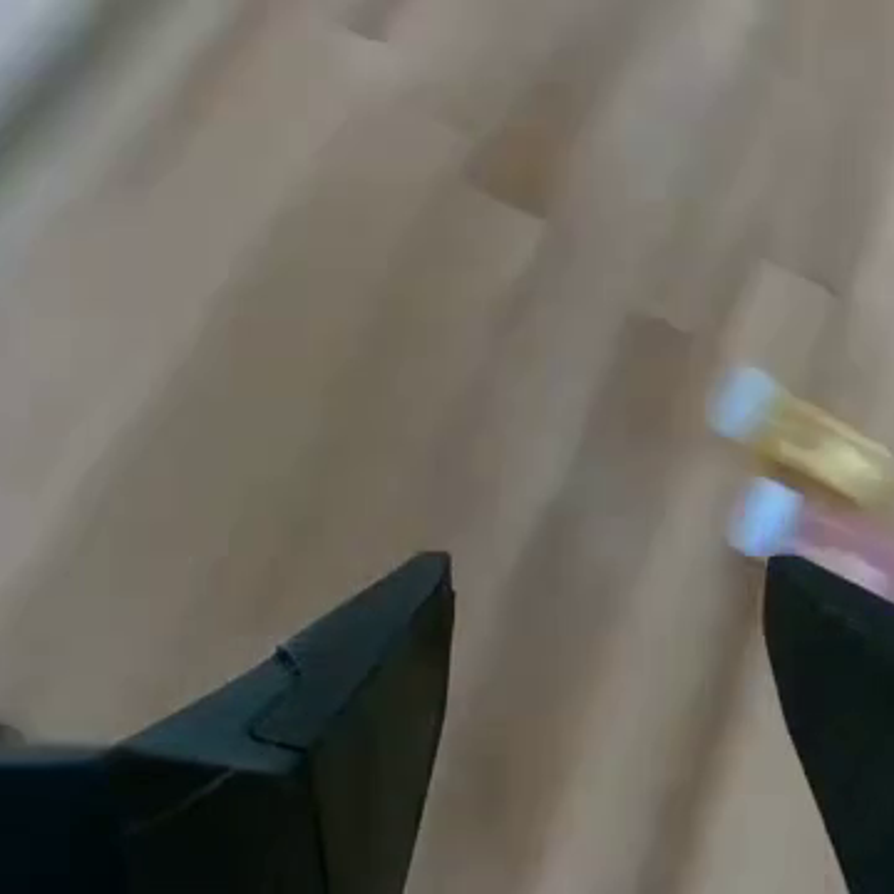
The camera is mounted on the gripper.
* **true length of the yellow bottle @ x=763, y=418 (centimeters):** 7.6
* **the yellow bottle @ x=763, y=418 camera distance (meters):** 0.308
